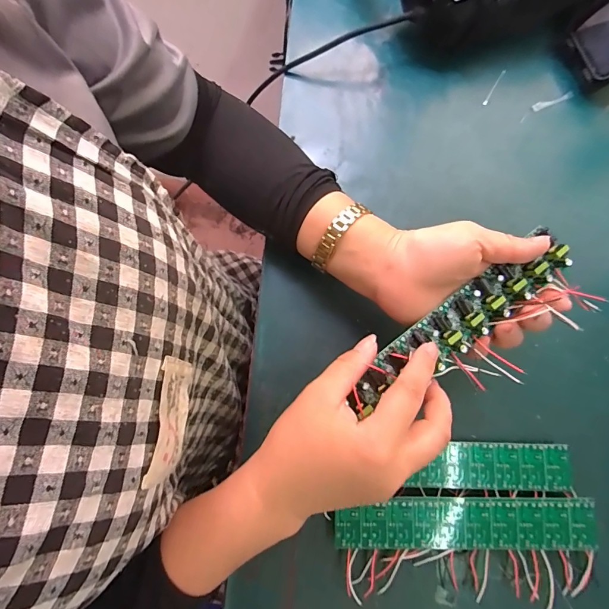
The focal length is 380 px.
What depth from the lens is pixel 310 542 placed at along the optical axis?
1.019 feet

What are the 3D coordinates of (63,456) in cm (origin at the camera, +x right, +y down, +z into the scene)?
(-9.1, 5.7, 14.3)

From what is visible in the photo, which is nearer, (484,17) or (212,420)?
(212,420)

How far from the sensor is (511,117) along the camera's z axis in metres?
0.382

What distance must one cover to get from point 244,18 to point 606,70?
0.462 m

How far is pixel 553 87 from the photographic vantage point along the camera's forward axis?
0.387 metres

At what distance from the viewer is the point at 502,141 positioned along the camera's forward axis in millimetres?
378

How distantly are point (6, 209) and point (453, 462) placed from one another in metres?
0.326

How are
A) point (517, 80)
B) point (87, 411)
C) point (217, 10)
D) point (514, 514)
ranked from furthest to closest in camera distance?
1. point (217, 10)
2. point (517, 80)
3. point (514, 514)
4. point (87, 411)

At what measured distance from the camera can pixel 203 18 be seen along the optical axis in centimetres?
55.0

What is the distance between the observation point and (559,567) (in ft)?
0.969

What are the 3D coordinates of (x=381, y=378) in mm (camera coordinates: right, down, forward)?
(53, 51, 261)

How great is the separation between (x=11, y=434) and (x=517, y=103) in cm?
47.5

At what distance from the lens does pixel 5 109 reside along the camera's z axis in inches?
5.51

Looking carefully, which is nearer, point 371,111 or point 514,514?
point 514,514

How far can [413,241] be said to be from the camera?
0.260m

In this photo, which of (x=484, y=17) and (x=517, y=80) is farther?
(x=517, y=80)

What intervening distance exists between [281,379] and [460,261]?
0.176 metres

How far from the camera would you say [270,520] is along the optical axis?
232mm

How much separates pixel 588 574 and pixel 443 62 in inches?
18.81

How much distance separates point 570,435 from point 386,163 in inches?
11.52

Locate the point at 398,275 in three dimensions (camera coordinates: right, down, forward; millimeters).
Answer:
(65, -20, 263)

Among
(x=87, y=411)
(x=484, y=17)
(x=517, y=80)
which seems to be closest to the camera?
(x=87, y=411)
